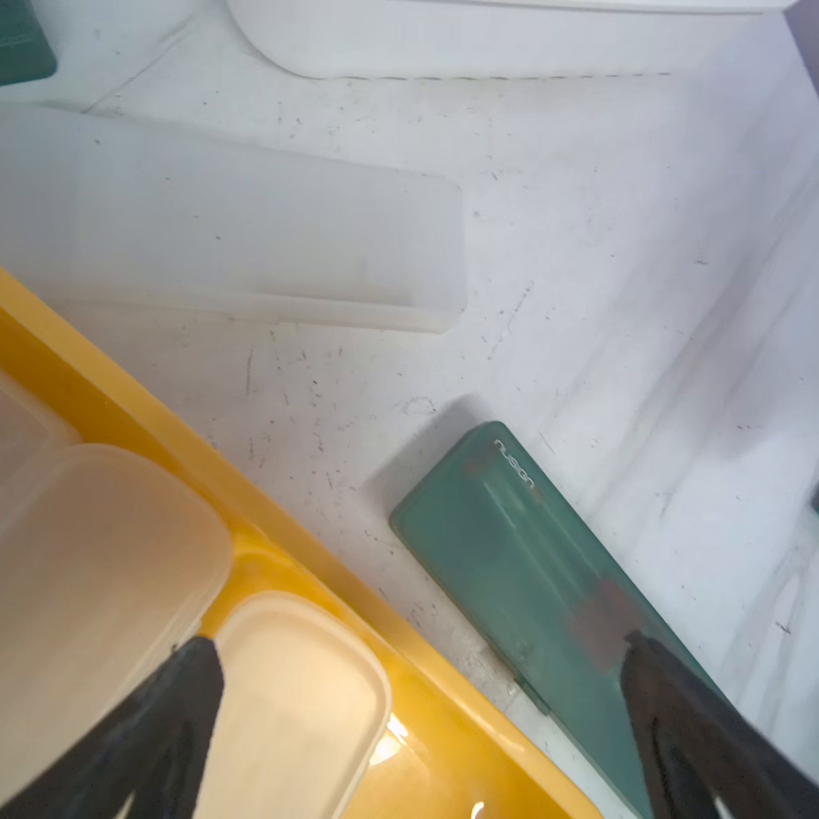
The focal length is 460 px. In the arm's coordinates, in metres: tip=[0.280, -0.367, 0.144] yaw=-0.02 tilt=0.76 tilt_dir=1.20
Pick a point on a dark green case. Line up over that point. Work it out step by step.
Dark green case: pixel (529, 567)
Going straight down, the gripper lands at: (380, 616)
Error right in the image ≈ 0.080 m
Error up in the image ≈ 0.007 m
Image right, in the arm's axes = (cos(yaw), sin(yaw)) = (cos(-0.02), sin(-0.02)) = (1.000, -0.020)
Image up, in the arm's axes = (-sin(yaw), cos(yaw)) = (0.020, 1.000)
Move = error right · image right + error up · image up = 0.080 · (1.000, -0.020) + 0.007 · (0.020, 1.000) = (0.080, 0.005) m
Target = tip + move = (0.280, -0.367) + (0.080, 0.005) = (0.360, -0.362) m
Length of the move = √(0.080² + 0.005²) = 0.080 m
Already lined up (within 0.02 m)? 0.080 ≥ 0.02, so no
